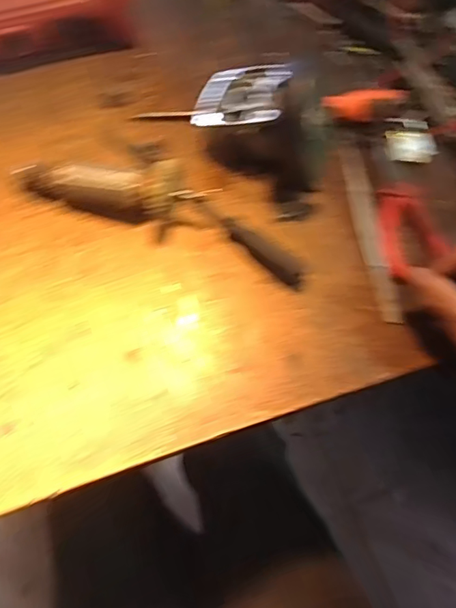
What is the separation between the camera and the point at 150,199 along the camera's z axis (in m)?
0.383

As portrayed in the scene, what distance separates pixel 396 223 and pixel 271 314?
0.138 m

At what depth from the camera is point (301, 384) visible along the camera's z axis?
1.214 feet

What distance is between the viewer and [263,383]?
368 mm

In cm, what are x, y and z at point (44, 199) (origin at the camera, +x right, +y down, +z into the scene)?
(-15.4, -8.7, 40.8)

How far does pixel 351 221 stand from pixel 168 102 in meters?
0.213

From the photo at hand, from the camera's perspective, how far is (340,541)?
109.6 centimetres

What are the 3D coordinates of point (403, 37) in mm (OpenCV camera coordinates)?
(178, -269, 493)

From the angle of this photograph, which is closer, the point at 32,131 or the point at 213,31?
the point at 32,131

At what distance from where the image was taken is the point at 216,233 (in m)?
0.408

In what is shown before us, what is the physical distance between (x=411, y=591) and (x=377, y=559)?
3.64 inches

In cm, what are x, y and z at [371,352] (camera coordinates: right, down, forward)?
(11.2, 3.8, 38.3)

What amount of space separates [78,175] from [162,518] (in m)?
0.507

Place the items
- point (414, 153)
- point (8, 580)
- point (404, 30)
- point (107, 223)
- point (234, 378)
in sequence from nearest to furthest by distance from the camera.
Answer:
point (234, 378) < point (107, 223) < point (414, 153) < point (404, 30) < point (8, 580)

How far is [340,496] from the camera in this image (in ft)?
3.735

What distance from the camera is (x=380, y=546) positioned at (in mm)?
1101

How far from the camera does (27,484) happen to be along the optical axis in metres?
0.328

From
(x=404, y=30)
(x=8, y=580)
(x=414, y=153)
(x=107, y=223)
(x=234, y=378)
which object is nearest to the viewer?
(x=234, y=378)

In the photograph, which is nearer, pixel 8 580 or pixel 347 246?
pixel 347 246

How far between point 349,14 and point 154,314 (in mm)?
388

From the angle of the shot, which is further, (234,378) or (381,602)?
(381,602)

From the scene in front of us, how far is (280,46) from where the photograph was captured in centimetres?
50.6

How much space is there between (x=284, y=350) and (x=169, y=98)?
0.902ft
